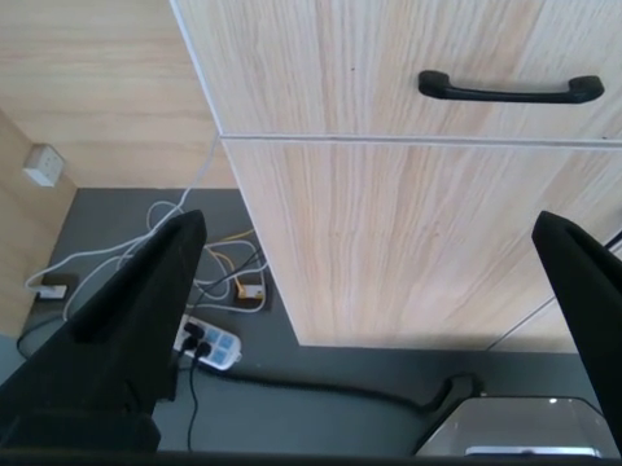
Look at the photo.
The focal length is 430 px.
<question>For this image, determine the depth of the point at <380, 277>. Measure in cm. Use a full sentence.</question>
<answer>Measured from the camera, the point at <380, 277> is 62.9 cm away.</answer>
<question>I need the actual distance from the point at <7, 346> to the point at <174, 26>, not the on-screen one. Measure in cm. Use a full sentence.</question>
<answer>Taking depth into account, the point at <7, 346> and the point at <174, 26> are 84.5 cm apart.</answer>
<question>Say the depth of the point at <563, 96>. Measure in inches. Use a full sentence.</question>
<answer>In camera coordinates, the point at <563, 96> has a depth of 11.7 in.</answer>
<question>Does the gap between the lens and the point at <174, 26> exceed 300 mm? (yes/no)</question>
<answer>Yes</answer>
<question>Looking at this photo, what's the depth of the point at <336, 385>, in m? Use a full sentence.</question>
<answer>Seen from the camera, the point at <336, 385> lies at a depth of 0.991 m.</answer>
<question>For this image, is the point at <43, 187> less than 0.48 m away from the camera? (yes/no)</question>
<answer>No</answer>
